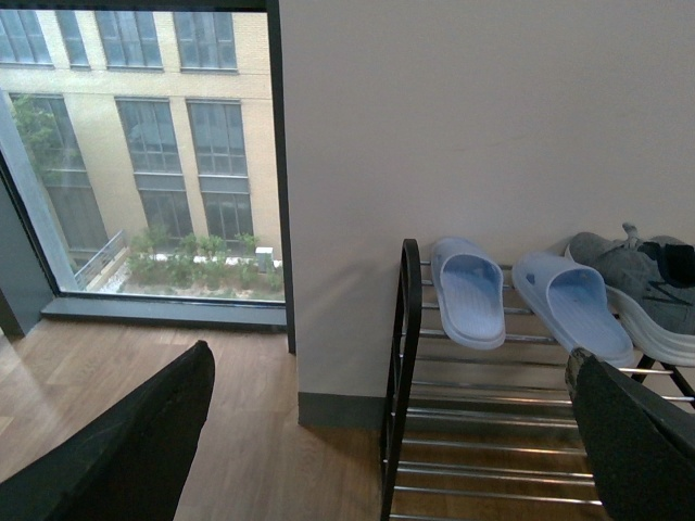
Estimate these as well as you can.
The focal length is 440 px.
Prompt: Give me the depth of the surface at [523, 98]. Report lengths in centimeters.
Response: Depth: 50.4 cm.

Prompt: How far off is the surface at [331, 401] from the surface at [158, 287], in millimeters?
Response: Best guess: 696 mm.

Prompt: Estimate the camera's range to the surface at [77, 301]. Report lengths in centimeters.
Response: Depth: 132.6 cm.

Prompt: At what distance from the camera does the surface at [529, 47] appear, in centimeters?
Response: Roughly 47.3 cm from the viewpoint.

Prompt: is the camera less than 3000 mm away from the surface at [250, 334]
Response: Yes.

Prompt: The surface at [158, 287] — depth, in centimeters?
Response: Approximately 122.6 cm.

